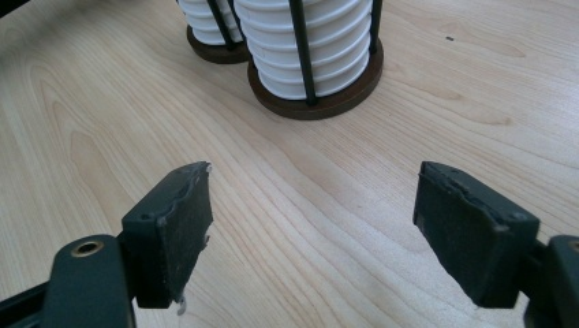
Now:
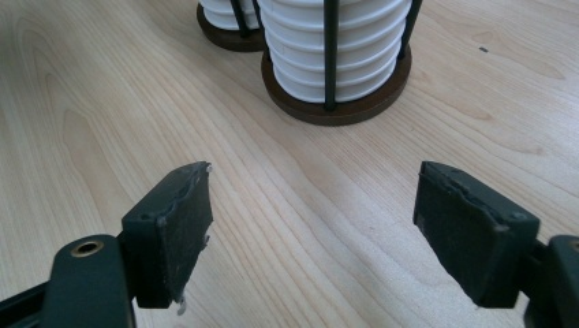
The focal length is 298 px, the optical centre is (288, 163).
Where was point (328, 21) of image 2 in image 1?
[296, 20]
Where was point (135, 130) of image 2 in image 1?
[137, 142]
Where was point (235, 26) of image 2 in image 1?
[221, 41]
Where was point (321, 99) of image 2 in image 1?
[303, 95]
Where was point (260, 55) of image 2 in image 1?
[246, 65]
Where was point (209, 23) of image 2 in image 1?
[198, 41]
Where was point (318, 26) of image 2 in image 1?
[289, 26]
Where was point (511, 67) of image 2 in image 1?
[476, 51]
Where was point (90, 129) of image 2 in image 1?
[95, 146]
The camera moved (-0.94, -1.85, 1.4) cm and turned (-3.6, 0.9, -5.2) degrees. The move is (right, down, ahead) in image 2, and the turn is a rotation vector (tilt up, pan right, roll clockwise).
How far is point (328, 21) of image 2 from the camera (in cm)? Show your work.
Same point in image 1: (296, 20)
Lens distortion: small
Corrected for the turn = (296, 20) rotated by (3.6, -0.9, 5.2) degrees = (306, -2)
Shift in y = -2 - 21 = -23 px
Pixels from centre = -2 - 163 = -165 px
Depth = (focal length · move down - pixels from centre · move ahead) / shift = (298 · (-1.85) - (-165) · 1.4) / (-23) = (-551.3 - (-231)) / (-23) = -320.3 / (-23) = 13.9 cm
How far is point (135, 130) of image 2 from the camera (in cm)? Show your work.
Same point in image 1: (137, 142)
Lens distortion: small
Corrected for the turn = (137, 142) rotated by (3.6, -0.9, 5.2) degrees = (133, 109)
Shift in y = 109 - 130 = -21 px
Pixels from centre = 109 - 163 = -54 px
Depth = (focal length · move down - pixels from centre · move ahead) / shift = (298 · (-1.85) - (-54) · 1.4) / (-21) = (-551.3 - (-75.6)) / (-21) = -475.7 / (-21) = 22.7 cm
